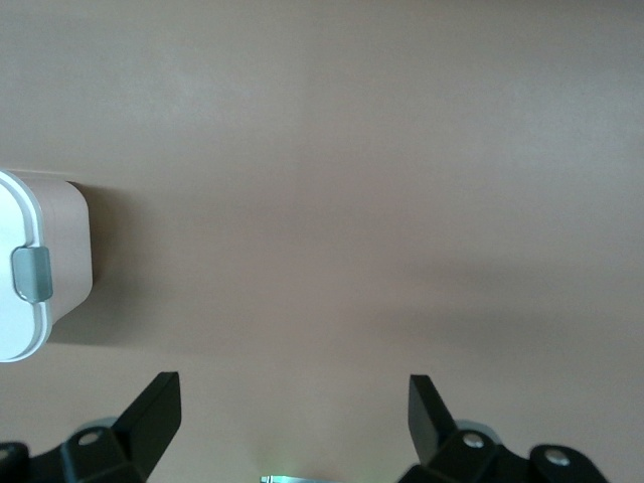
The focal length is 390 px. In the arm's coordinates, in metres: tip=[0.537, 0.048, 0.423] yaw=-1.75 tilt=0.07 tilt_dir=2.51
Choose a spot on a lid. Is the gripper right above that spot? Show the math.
Lid: pixel (25, 267)
Where the gripper would land: (323, 231)
Offset right in the picture ≈ -0.334 m
Offset up in the picture ≈ -0.012 m
Picture right, in the arm's axes = (cos(yaw), sin(yaw)) = (cos(-1.75), sin(-1.75)) = (-0.178, -0.984)
Picture up, in the arm's axes = (-sin(yaw), cos(yaw)) = (0.984, -0.178)
Move = offset right × picture right + offset up × picture up = -0.334 × (-0.178, -0.984) + (-0.012) × (0.984, -0.178) = (0.048, 0.331) m
Goal = tip + move = (0.537, 0.048) + (0.048, 0.331) = (0.585, 0.379) m
Length of the move = √(0.048² + 0.331²) = 0.334 m
Lined up (within 0.02 m)? 0.334 ≥ 0.02, so no
